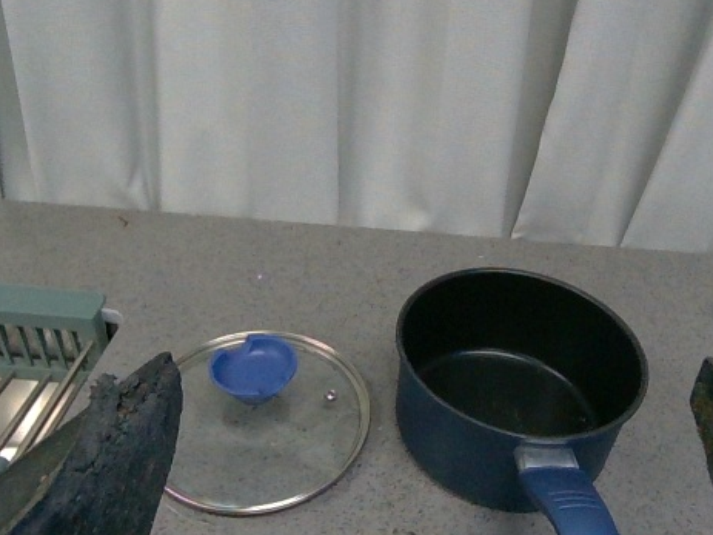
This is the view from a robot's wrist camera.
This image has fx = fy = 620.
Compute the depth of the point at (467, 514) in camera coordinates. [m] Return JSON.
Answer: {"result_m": 0.404}
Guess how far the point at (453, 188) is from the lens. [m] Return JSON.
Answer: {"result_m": 0.668}
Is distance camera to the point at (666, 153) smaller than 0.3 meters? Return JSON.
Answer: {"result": false}
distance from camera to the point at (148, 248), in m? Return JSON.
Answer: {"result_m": 0.655}
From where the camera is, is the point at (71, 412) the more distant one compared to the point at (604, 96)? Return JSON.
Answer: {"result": false}
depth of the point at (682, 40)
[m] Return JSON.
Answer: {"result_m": 0.576}
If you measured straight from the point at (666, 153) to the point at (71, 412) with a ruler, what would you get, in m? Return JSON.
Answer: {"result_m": 0.597}
